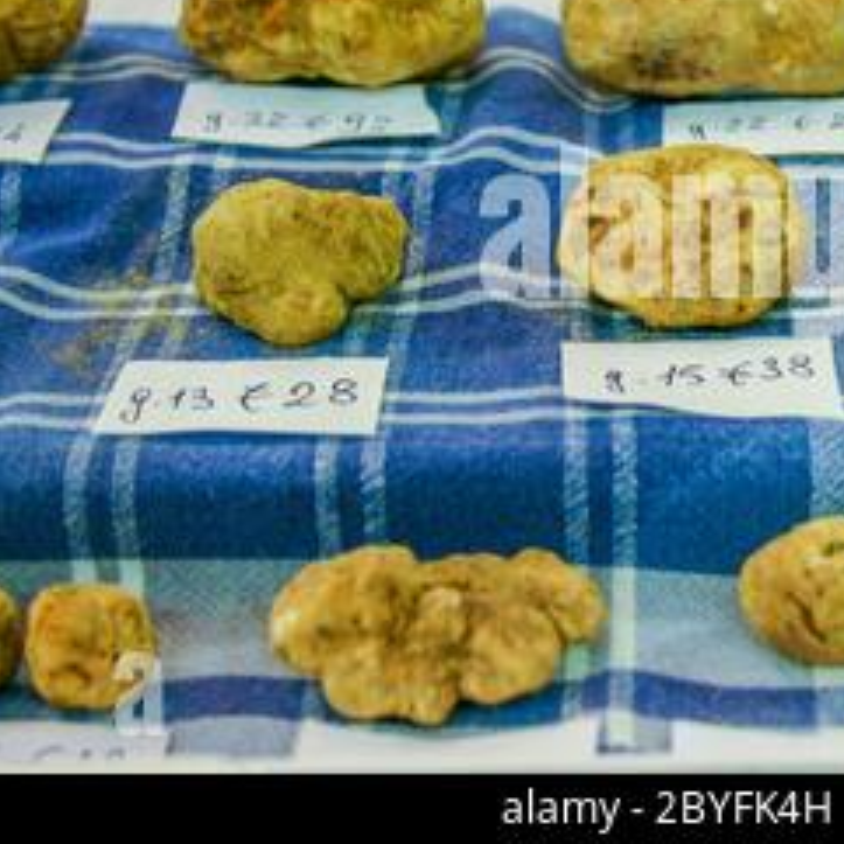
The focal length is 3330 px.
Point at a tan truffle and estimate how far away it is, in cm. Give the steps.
Pixel: (432, 628)
Opposite edges: (271, 639), (604, 614)
Span in the image = sqrt((604 - 271)**2 + (639 - 614)**2) = 334 px
Physical span ~ 4.1 cm
Depth = focal length * physical span / span in the image = 3330 * 4.1 / 334 = 40.9 cm
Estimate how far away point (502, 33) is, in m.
0.550
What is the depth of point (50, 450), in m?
0.435
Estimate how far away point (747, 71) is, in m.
0.514
